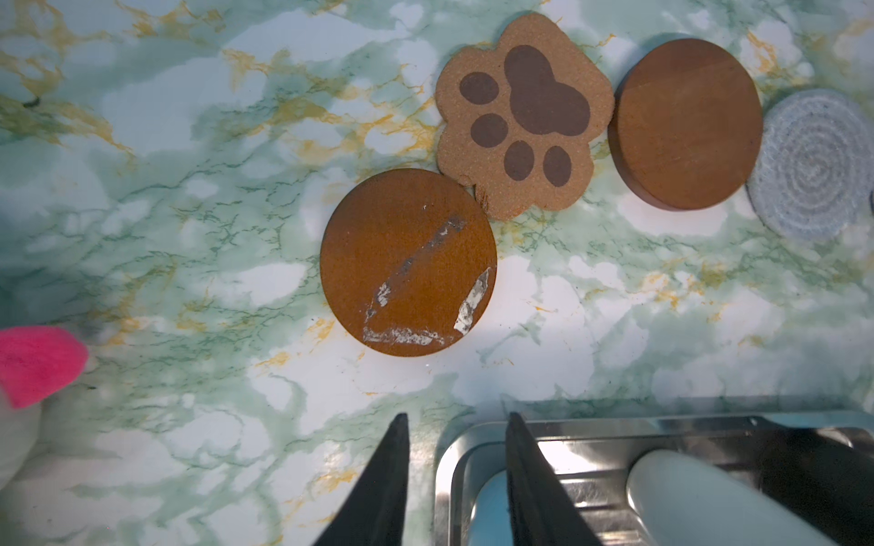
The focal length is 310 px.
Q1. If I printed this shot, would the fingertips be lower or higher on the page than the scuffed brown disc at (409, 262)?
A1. lower

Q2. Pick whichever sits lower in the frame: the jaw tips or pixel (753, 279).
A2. the jaw tips

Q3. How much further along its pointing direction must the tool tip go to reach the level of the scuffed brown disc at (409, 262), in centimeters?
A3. 10.9

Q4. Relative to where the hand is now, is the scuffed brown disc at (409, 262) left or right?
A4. left

